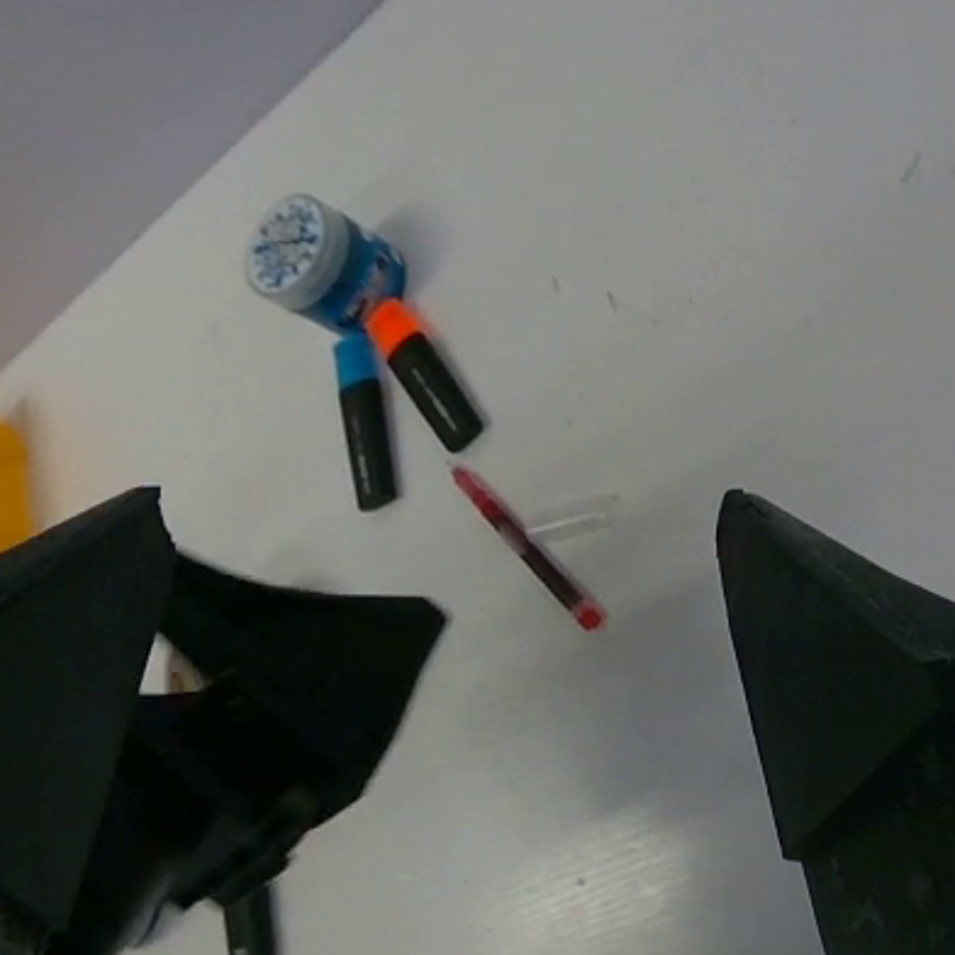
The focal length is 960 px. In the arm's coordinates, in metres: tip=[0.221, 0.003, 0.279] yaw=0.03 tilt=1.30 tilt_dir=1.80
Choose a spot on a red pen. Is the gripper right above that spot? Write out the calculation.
Red pen: at (468, 483)
Where the gripper would land: (889, 657)
Offset right in the picture ≈ -0.192 m
Offset up in the picture ≈ 0.098 m
Picture right, in the arm's axes = (cos(yaw), sin(yaw)) = (cos(0.03), sin(0.03)) = (1.000, 0.030)
Picture up, in the arm's axes = (-sin(yaw), cos(yaw)) = (-0.030, 1.000)
Move = offset right · picture right + offset up · picture up = -0.192 · (1.000, 0.030) + 0.098 · (-0.030, 1.000) = (-0.195, 0.092) m
New position = tip + move = (0.221, 0.003) + (-0.195, 0.092) = (0.026, 0.095) m
Distance to move = √((-0.195)² + 0.092²) = 0.216 m
Lined up (within 0.02 m)? 0.216 ≥ 0.02, so no
